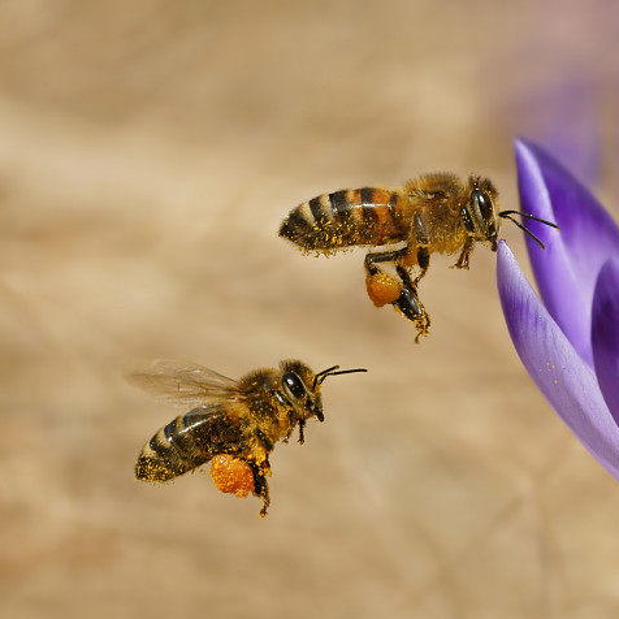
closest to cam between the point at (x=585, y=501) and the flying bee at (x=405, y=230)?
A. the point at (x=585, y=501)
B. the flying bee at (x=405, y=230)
B
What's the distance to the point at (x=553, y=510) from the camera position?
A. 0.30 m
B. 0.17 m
B
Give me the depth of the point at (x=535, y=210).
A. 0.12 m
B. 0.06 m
A
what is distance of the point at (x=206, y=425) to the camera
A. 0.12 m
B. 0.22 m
A
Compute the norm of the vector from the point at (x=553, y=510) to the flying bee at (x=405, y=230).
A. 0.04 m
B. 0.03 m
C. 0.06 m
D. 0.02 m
C
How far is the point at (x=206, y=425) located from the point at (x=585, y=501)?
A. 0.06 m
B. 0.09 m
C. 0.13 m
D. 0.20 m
A
